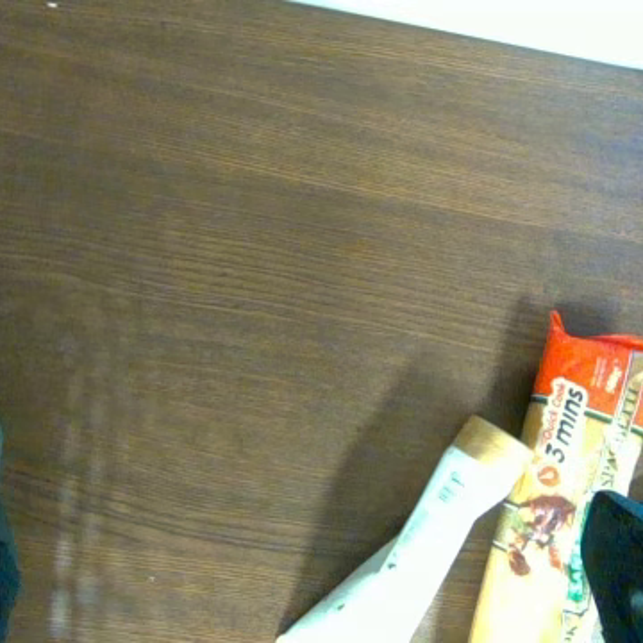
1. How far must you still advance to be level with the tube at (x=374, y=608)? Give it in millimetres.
186 millimetres.
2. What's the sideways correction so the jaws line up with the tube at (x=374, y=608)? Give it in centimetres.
Right 4.7 centimetres.
